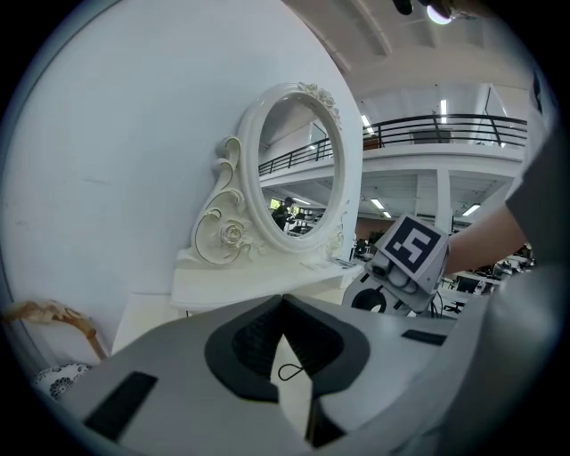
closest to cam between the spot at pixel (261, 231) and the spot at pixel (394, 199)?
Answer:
The spot at pixel (261, 231) is closest.
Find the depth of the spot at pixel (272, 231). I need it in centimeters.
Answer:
38.2cm, roughly.
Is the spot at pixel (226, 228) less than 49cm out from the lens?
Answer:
Yes.
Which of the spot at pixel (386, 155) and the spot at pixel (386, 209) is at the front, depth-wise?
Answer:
the spot at pixel (386, 155)
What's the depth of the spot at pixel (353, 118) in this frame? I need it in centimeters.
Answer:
Close to 74.4cm.
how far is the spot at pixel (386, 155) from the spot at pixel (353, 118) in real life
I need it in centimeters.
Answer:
That's roughly 211.5cm.
